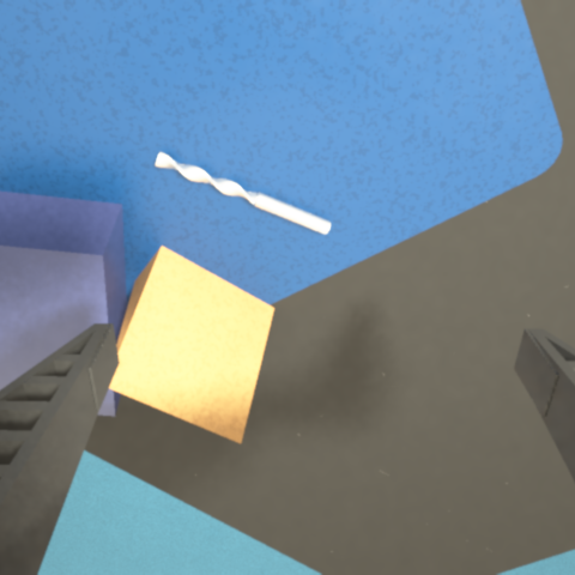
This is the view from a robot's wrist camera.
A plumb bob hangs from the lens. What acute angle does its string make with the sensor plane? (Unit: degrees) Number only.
50

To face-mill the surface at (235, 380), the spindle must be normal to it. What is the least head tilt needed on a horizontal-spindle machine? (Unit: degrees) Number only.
21

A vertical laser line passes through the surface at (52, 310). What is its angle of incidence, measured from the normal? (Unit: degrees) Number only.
0

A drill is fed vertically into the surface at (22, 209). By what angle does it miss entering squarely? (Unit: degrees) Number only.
90

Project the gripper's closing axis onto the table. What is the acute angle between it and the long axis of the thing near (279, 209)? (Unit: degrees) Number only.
26

